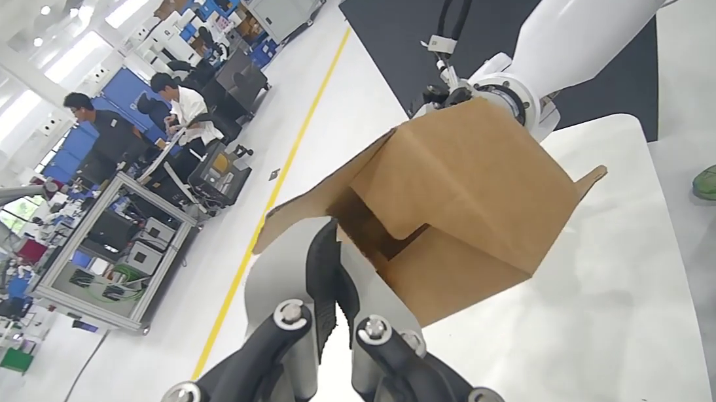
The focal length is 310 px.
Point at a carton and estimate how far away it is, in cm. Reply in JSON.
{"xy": [468, 193], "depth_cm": 12.3}
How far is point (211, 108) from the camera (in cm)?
377.7
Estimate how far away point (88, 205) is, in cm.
280.3
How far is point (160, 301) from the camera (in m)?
2.964
